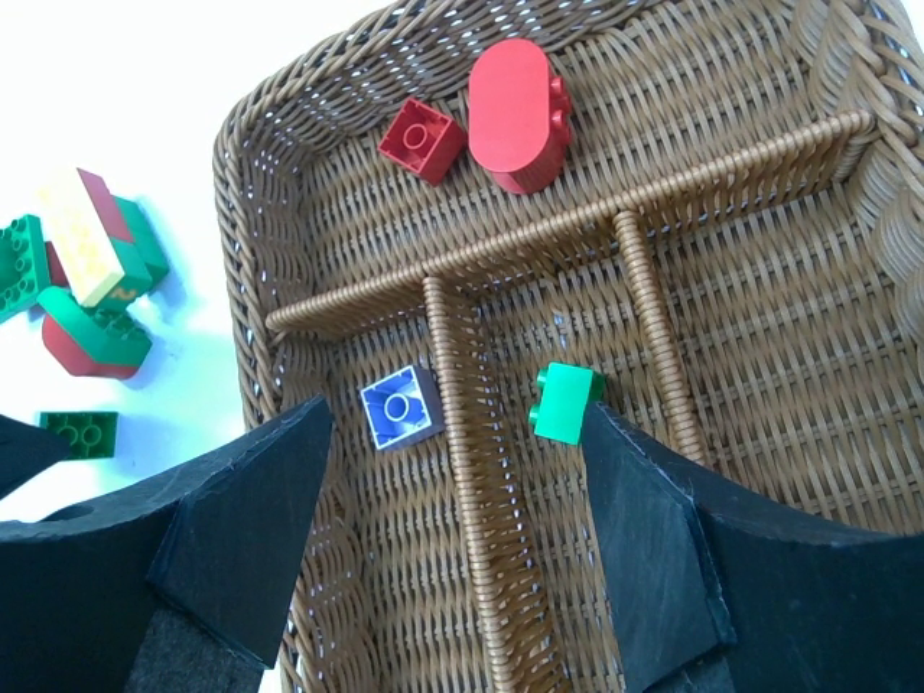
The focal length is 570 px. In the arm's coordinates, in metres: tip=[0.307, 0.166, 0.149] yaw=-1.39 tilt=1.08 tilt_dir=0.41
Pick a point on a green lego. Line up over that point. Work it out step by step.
Green lego: at (569, 386)
Where the gripper would land: (550, 422)
Error right in the picture ≈ 0.008 m
Error up in the picture ≈ 0.015 m
Picture right, in the arm's axes = (cos(yaw), sin(yaw)) = (cos(-1.39), sin(-1.39)) = (0.180, -0.984)
Picture up, in the arm's axes = (-sin(yaw), cos(yaw)) = (0.984, 0.180)
Move = error right * picture right + error up * picture up = 0.008 * (0.180, -0.984) + 0.015 * (0.984, 0.180) = (0.016, -0.005) m
Goal = tip + move = (0.307, 0.166) + (0.016, -0.005) = (0.323, 0.161) m
Distance to move = sqrt(0.016^2 + (-0.005)^2) = 0.017 m
Lined up before the move (within 0.02 m)? 0.017 < 0.02, so yes
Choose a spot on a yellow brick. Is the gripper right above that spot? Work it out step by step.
Yellow brick: at (72, 224)
Where the gripper would land: (550, 422)
Error right in the picture ≈ -0.301 m
Error up in the picture ≈ 0.123 m
Picture right, in the arm's axes = (cos(yaw), sin(yaw)) = (cos(-1.39), sin(-1.39)) = (0.180, -0.984)
Picture up, in the arm's axes = (-sin(yaw), cos(yaw)) = (0.984, 0.180)
Move = error right * picture right + error up * picture up = -0.301 * (0.180, -0.984) + 0.123 * (0.984, 0.180) = (0.067, 0.318) m
Goal = tip + move = (0.307, 0.166) + (0.067, 0.318) = (0.374, 0.484) m
Distance to move = sqrt(0.067^2 + 0.318^2) = 0.325 m
Lined up (within 0.02 m)? 0.325 >= 0.02, so no
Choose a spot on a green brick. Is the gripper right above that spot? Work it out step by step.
Green brick: at (23, 260)
Where the gripper would land: (550, 422)
Error right in the picture ≈ -0.372 m
Error up in the picture ≈ 0.112 m
Picture right, in the arm's axes = (cos(yaw), sin(yaw)) = (cos(-1.39), sin(-1.39)) = (0.180, -0.984)
Picture up, in the arm's axes = (-sin(yaw), cos(yaw)) = (0.984, 0.180)
Move = error right * picture right + error up * picture up = -0.372 * (0.180, -0.984) + 0.112 * (0.984, 0.180) = (0.043, 0.386) m
Goal = tip + move = (0.307, 0.166) + (0.043, 0.386) = (0.350, 0.552) m
Distance to move = sqrt(0.043^2 + 0.386^2) = 0.388 m
Lined up (within 0.02 m)? 0.388 >= 0.02, so no
